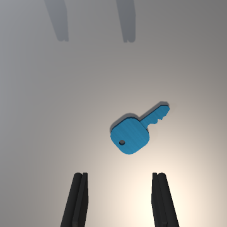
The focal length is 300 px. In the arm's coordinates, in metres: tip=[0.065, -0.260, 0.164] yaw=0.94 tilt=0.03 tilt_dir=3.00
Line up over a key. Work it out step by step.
Key: at (135, 130)
Going straight down, the gripper lands at: (121, 130)
Error right in the picture ≈ 0.009 m
Error up in the picture ≈ 0.001 m
Picture right, in the arm's axes = (cos(yaw), sin(yaw)) = (cos(0.94), sin(0.94)) = (0.590, 0.808)
Picture up, in the arm's axes = (-sin(yaw), cos(yaw)) = (-0.808, 0.590)
Move = error right × picture right + error up × picture up = 0.009 × (0.590, 0.808) + 0.001 × (-0.808, 0.590) = (0.005, 0.008) m
Goal = tip + move = (0.065, -0.260) + (0.005, 0.008) = (0.070, -0.252) m
Distance to move = √(0.005² + 0.008²) = 0.009 m
Already lined up (within 0.02 m)? 0.009 < 0.02, so yes
